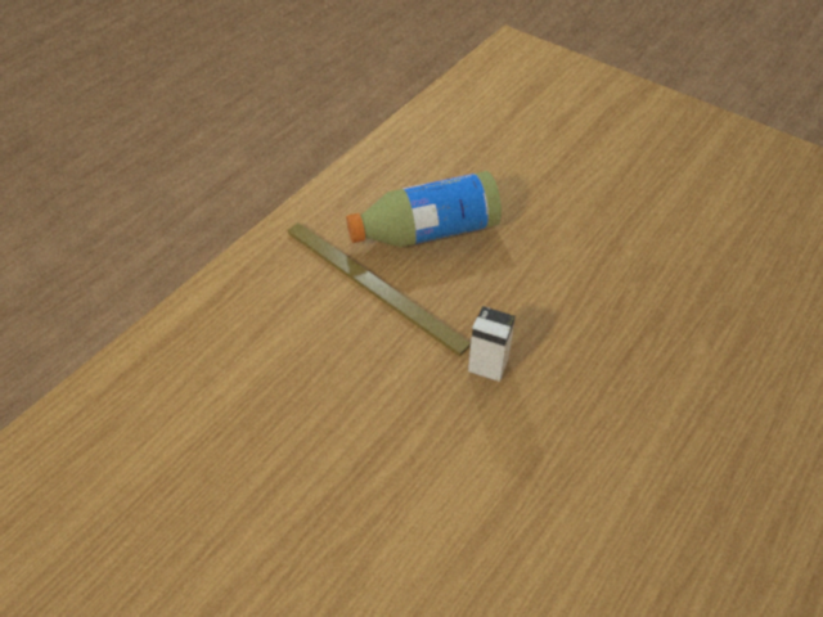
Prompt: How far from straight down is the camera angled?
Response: ~38°

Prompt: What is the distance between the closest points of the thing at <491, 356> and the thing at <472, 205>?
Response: ~5 inches

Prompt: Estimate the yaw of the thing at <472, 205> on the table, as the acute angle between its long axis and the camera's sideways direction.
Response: ~17°

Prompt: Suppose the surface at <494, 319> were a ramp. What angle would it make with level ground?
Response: ~0°

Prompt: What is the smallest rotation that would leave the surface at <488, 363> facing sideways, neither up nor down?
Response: ~0°

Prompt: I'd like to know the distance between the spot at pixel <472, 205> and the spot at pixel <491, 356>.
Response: ~7 inches

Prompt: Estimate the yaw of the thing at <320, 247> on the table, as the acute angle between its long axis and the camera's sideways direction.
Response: ~42°

